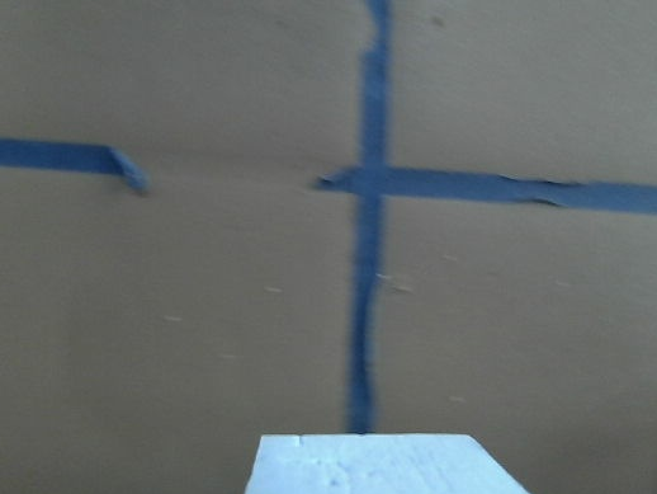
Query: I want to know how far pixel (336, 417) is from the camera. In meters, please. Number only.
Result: 0.194
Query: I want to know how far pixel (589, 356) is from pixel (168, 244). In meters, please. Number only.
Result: 0.147
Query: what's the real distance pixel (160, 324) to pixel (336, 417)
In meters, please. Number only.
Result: 0.067
